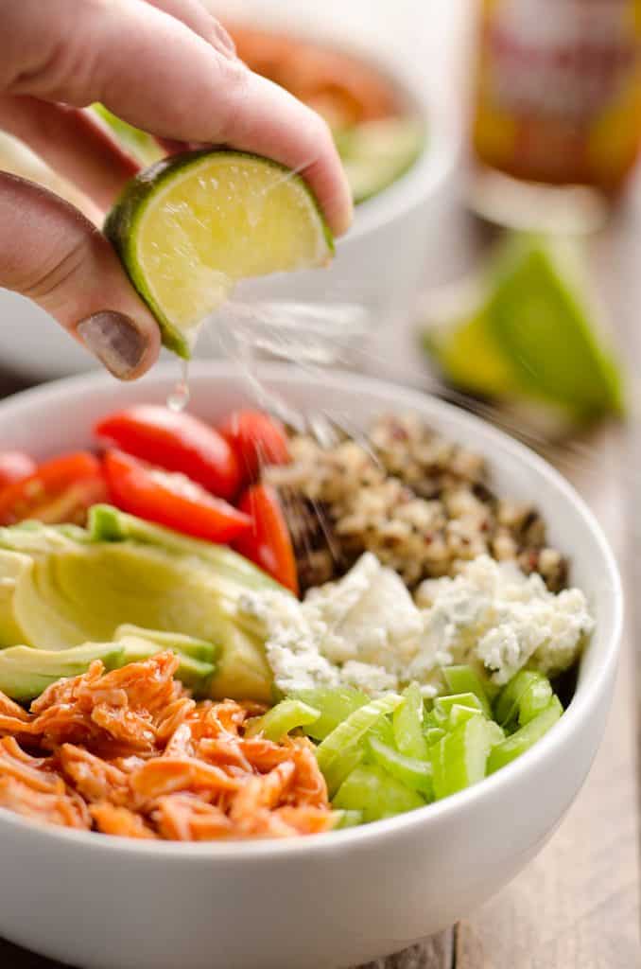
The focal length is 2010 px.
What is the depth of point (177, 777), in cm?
37.0
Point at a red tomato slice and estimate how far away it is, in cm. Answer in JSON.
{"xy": [170, 501], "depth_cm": 44.8}
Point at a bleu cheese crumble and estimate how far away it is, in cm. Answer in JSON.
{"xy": [421, 628], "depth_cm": 42.6}
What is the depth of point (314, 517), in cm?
47.4
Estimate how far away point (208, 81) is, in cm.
37.6
